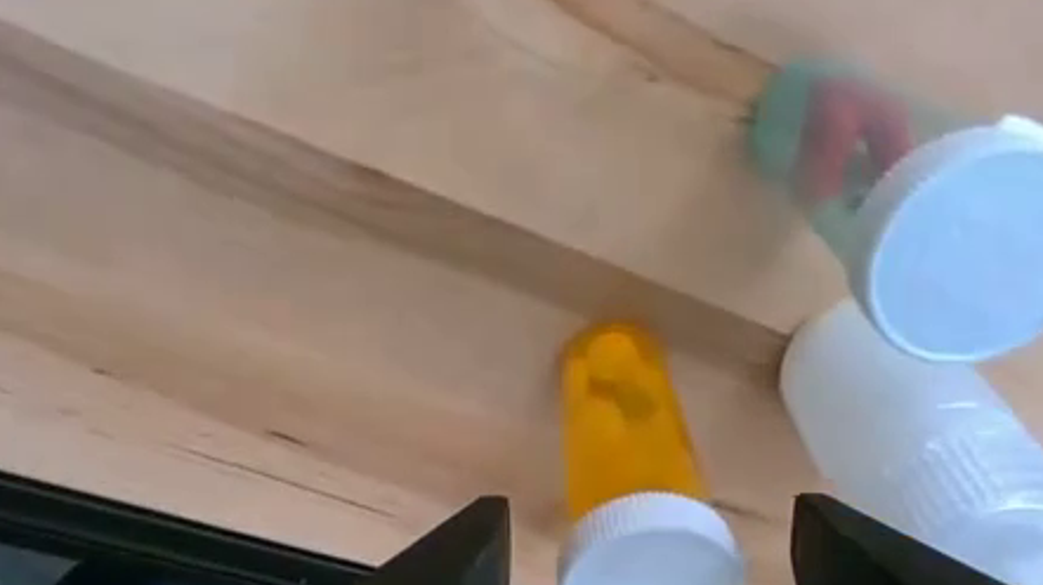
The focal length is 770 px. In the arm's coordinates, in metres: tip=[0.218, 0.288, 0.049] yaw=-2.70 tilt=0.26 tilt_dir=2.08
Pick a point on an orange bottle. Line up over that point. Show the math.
Orange bottle: pixel (626, 439)
Going straight down, the gripper lands at: (662, 522)
Gap right in the image ≈ -0.004 m
Gap up in the image ≈ -0.001 m
Image right, in the arm's axes = (cos(yaw), sin(yaw)) = (cos(-2.70), sin(-2.70)) = (-0.904, -0.427)
Image up, in the arm's axes = (-sin(yaw), cos(yaw)) = (0.427, -0.904)
Move = gap right × image right + gap up × image up = -0.004 × (-0.904, -0.427) + (-0.001) × (0.427, -0.904) = (0.003, 0.003) m
New position = tip + move = (0.218, 0.288) + (0.003, 0.003) = (0.221, 0.291) m
Distance to move = √(0.003² + 0.003²) = 0.004 m
Lined up before the move (within 0.02 m)? 0.004 < 0.02, so yes
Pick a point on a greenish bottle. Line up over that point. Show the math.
Greenish bottle: pixel (928, 206)
Going straight down, the gripper lands at: (662, 522)
Gap right in the image ≈ 0.026 m
Gap up in the image ≈ 0.048 m
Image right, in the arm's axes = (cos(yaw), sin(yaw)) = (cos(-2.70), sin(-2.70)) = (-0.904, -0.427)
Image up, in the arm's axes = (-sin(yaw), cos(yaw)) = (0.427, -0.904)
Move = gap right × image right + gap up × image up = 0.026 × (-0.904, -0.427) + 0.048 × (0.427, -0.904) = (-0.003, -0.054) m
New position = tip + move = (0.218, 0.288) + (-0.003, -0.054) = (0.215, 0.234) m
Distance to move = √((-0.003)² + (-0.054)²) = 0.054 m
Lined up before the move (within 0.02 m)? 0.054 ≥ 0.02, so no
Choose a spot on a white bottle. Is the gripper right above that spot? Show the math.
White bottle: pixel (940, 465)
Going straight down, the gripper lands at: (662, 522)
Gap right in the image ≈ 0.044 m
Gap up in the image ≈ 0.001 m
Image right, in the arm's axes = (cos(yaw), sin(yaw)) = (cos(-2.70), sin(-2.70)) = (-0.904, -0.427)
Image up, in the arm's axes = (-sin(yaw), cos(yaw)) = (0.427, -0.904)
Move = gap right × image right + gap up × image up = 0.044 × (-0.904, -0.427) + 0.001 × (0.427, -0.904) = (-0.039, -0.020) m
New position = tip + move = (0.218, 0.288) + (-0.039, -0.020) = (0.179, 0.268) m
Distance to move = √((-0.039)² + (-0.020)²) = 0.044 m
Lined up (within 0.02 m)? 0.044 ≥ 0.02, so no
